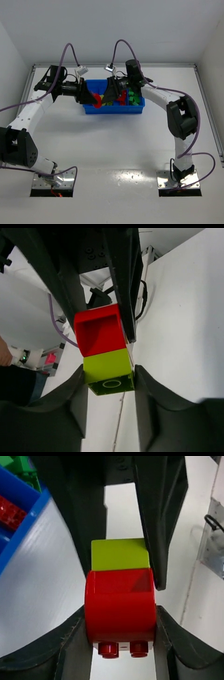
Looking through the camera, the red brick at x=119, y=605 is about 0.115 metres away.
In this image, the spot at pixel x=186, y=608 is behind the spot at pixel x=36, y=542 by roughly 0.111 metres.
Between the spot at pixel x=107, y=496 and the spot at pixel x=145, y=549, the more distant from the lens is the spot at pixel x=107, y=496.
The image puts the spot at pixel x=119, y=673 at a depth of 0.398 metres.
